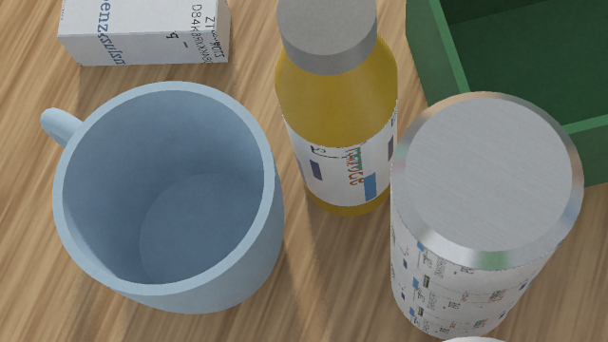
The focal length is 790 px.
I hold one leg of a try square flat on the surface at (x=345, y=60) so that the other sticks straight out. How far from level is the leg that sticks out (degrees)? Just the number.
0

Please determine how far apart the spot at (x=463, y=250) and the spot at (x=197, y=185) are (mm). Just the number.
181

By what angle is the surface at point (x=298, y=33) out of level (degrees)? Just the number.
0

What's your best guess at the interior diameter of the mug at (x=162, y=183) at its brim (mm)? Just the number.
75

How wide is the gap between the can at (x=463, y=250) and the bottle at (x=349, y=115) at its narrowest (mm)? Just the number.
19

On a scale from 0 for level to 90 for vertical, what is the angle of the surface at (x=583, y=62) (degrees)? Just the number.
0

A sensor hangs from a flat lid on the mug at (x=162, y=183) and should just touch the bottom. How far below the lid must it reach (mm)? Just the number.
73

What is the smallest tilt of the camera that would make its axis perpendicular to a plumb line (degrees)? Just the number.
69

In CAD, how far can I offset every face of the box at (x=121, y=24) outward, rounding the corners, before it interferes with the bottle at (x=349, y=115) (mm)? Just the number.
62

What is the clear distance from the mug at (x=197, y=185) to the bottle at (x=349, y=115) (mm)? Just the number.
9

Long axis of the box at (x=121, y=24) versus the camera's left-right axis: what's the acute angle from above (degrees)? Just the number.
1

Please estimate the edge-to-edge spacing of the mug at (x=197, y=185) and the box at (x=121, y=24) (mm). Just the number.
48

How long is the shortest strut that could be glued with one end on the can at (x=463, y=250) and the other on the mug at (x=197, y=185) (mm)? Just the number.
43

